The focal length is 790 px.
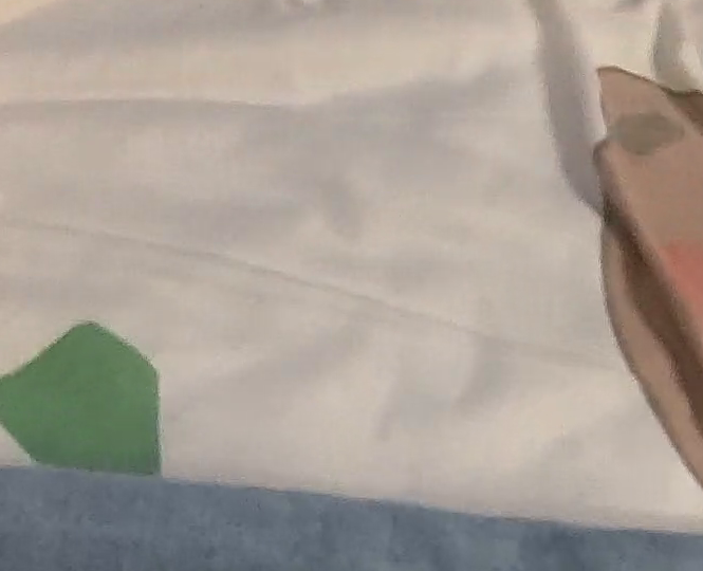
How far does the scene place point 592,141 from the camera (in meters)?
0.253

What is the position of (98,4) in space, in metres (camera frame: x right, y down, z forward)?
(-0.088, -0.100, 0.251)

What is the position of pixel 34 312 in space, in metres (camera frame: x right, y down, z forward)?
(-0.080, 0.003, 0.187)

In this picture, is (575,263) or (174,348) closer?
(174,348)

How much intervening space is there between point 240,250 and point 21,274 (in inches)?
2.29

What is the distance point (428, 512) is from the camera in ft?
0.466

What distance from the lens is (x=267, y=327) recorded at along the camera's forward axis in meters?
0.195

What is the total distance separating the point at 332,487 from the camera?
0.175 metres

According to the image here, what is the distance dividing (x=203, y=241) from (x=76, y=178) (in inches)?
1.70

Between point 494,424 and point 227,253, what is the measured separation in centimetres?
8.2

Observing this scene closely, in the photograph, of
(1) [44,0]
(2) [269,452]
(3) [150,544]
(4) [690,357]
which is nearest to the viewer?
(3) [150,544]

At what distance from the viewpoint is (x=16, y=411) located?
17.3 centimetres

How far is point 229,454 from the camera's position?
175 mm

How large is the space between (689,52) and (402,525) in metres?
0.252

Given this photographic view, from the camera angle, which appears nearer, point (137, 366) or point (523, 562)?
point (523, 562)

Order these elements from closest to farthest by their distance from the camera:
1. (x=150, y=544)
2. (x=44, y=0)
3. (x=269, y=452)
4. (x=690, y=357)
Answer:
(x=150, y=544), (x=269, y=452), (x=690, y=357), (x=44, y=0)

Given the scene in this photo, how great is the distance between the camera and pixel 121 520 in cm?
13.1

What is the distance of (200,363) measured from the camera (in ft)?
0.612

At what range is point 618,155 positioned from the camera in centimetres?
24.9

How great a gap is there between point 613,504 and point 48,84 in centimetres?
20.4

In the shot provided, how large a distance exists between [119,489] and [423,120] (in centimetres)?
15.5

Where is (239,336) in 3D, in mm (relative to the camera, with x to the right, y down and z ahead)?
(-27, 12, 192)

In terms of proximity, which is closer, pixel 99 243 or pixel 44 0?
pixel 99 243
